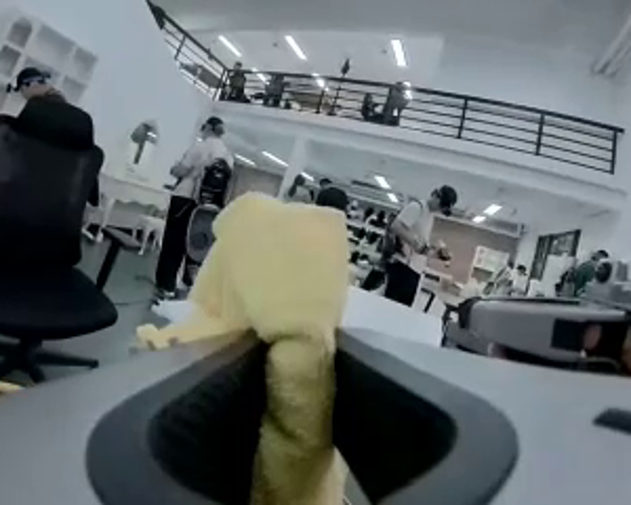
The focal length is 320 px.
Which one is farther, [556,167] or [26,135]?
[556,167]

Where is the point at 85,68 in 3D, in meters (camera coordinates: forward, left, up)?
(2.277, 2.273, 1.697)

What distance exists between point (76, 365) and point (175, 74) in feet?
12.328

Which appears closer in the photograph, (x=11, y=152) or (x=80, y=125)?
(x=11, y=152)

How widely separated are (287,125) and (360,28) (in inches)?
109.69

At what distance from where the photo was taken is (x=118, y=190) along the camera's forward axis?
3105mm

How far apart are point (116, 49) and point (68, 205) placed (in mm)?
2632

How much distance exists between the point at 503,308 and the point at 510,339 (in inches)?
0.79

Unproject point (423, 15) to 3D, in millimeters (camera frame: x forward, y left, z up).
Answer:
(5005, -2278, 4590)

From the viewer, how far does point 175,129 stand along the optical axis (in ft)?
12.748

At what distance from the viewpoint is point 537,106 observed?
4709 millimetres

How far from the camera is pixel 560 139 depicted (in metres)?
4.349

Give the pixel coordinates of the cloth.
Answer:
(287, 316)

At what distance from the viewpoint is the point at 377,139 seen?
5.253 meters

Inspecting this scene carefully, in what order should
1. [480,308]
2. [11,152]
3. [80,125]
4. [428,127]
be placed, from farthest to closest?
[428,127] → [80,125] → [11,152] → [480,308]

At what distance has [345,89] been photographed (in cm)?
575.3

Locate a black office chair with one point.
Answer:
(36,236)

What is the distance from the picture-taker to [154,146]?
143.28 inches

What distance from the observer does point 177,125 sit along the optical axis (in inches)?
153.67
